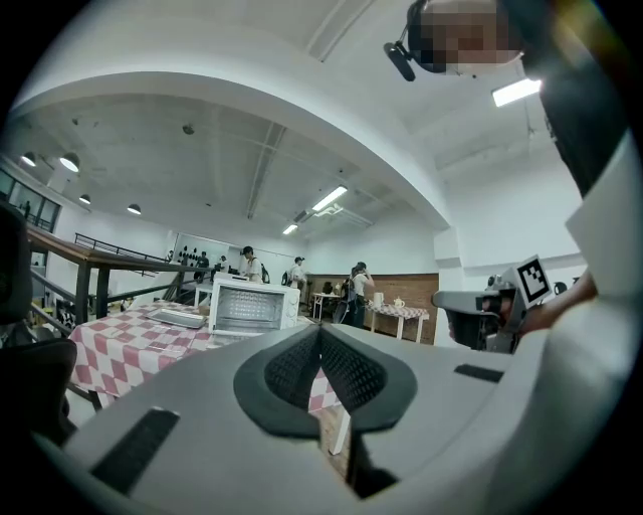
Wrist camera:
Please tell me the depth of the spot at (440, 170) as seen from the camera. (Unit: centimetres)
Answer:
206.2
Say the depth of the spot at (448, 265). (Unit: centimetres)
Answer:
207.6
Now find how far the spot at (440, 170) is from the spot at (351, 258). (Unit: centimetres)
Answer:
313.5
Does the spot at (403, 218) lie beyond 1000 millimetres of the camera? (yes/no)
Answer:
yes
